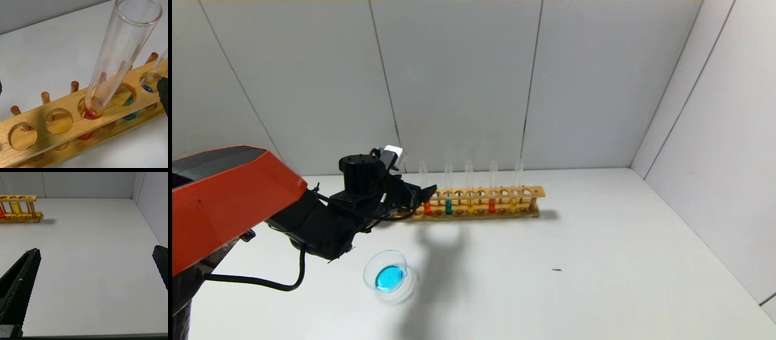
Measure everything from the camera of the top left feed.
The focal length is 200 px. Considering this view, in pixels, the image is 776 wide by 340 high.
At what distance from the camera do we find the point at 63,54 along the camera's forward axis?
1.024ft

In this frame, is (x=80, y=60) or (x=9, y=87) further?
(x=80, y=60)

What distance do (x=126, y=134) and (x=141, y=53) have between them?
132 mm

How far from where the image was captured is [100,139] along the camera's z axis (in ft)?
0.773

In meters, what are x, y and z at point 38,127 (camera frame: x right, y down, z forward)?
(-0.037, 0.035, 0.158)

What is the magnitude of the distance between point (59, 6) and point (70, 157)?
0.793 feet

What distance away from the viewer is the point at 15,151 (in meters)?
0.148

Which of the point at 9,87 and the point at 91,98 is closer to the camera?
the point at 91,98

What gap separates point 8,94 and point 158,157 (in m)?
0.206

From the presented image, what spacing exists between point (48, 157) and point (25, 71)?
13.3 cm

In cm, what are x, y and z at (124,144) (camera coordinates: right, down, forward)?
(4.8, 7.3, 24.6)

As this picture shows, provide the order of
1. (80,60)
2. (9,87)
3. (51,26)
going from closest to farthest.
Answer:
(9,87)
(80,60)
(51,26)

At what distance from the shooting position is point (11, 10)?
299 millimetres

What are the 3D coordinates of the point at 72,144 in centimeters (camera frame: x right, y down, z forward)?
(-1.4, 7.0, 22.8)

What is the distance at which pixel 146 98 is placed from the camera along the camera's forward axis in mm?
181

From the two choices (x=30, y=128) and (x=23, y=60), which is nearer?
(x=30, y=128)

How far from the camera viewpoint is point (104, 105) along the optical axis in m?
0.159

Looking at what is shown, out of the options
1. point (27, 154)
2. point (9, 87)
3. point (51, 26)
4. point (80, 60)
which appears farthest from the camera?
point (51, 26)

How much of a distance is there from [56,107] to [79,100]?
20 millimetres

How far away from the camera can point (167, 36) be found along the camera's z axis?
342mm

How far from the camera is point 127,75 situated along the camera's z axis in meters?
0.187

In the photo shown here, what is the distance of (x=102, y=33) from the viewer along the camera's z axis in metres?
0.338

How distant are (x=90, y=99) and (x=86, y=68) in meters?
0.149
